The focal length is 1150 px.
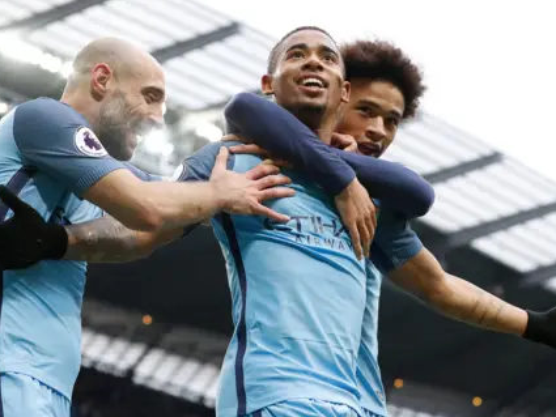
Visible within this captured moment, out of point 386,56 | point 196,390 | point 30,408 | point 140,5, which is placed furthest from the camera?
point 196,390

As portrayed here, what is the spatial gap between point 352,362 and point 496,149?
971 inches

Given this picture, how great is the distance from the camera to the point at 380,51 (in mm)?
4342

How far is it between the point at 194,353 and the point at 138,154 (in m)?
15.0

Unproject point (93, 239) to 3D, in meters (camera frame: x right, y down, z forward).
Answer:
(-0.57, 0.10, 3.58)

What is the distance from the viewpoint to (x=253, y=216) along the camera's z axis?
3.55m

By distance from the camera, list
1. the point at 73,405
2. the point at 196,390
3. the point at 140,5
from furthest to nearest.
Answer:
the point at 196,390
the point at 73,405
the point at 140,5

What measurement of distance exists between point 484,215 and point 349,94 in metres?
27.3

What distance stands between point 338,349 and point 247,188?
1.82 feet

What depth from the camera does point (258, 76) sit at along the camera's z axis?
82.2ft

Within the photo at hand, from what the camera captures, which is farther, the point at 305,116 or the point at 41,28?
the point at 41,28

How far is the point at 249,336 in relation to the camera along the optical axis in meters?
3.42

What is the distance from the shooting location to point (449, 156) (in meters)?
27.9

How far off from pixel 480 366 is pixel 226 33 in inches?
869

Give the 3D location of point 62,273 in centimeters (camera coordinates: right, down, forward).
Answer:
(-66, 20, 353)

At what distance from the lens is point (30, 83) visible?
80.4ft

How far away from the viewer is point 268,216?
349cm

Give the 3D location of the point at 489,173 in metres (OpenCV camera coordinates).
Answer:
(5.27, -0.88, 28.58)

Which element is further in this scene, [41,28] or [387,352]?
[387,352]

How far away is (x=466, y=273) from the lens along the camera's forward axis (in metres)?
33.6

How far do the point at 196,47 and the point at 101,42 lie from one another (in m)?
19.9

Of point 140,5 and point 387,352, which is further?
point 387,352

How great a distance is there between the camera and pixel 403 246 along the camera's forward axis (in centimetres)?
400
